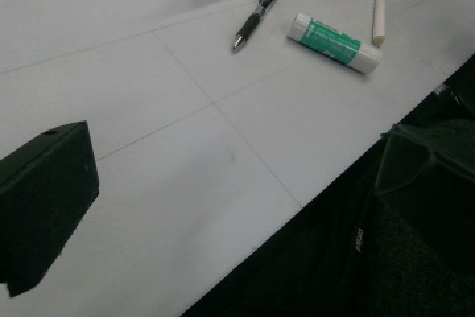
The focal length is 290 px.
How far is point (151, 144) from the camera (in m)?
0.201
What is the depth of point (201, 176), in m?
0.199
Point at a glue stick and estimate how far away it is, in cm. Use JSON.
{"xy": [354, 53], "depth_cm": 28.6}
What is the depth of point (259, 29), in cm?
29.6
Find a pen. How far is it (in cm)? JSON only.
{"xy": [255, 20], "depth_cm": 28.7}
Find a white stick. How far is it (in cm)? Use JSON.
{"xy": [375, 28], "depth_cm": 34.4}
